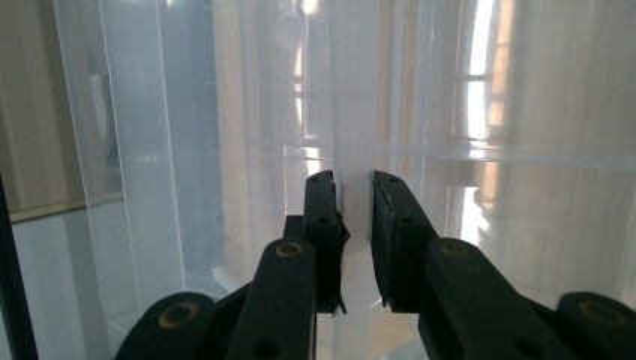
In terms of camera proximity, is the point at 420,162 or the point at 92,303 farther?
the point at 92,303

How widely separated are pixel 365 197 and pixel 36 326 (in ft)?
4.484

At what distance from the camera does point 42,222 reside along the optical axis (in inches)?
39.69

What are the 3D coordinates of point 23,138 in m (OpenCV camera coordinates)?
(-0.883, -0.121, 0.967)

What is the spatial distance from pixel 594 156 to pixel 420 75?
0.416 feet

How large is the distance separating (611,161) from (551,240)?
63mm

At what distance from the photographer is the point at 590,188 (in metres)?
0.210

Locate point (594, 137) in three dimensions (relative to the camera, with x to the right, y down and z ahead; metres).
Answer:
(0.175, -0.027, 0.204)

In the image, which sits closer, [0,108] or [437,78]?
[437,78]

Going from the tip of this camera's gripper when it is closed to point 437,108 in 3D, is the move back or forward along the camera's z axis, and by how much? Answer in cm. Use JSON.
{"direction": "forward", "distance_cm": 14.0}

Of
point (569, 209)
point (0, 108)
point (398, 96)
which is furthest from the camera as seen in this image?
point (0, 108)

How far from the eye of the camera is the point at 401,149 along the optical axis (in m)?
0.270

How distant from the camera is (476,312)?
5.3 cm

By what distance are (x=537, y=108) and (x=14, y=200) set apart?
1.298 meters

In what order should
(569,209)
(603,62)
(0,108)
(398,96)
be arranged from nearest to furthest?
1. (603,62)
2. (569,209)
3. (398,96)
4. (0,108)

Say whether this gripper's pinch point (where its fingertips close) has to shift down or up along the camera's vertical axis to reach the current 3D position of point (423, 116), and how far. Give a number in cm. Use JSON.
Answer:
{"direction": "up", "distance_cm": 5.7}

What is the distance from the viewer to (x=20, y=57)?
0.945 m

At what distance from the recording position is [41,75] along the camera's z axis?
38.85 inches

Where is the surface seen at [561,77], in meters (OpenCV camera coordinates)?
(0.157, -0.066, 0.208)

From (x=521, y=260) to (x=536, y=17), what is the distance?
16.9 centimetres

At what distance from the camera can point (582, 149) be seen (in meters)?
0.209

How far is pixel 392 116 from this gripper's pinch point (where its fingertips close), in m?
0.174

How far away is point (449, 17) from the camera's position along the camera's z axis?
9.34 inches

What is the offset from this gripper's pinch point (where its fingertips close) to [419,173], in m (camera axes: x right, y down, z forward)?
(0.073, -0.012, 0.153)

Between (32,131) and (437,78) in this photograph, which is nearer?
(437,78)

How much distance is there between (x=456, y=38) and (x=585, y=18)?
2.90 inches

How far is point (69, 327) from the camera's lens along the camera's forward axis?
1.093m
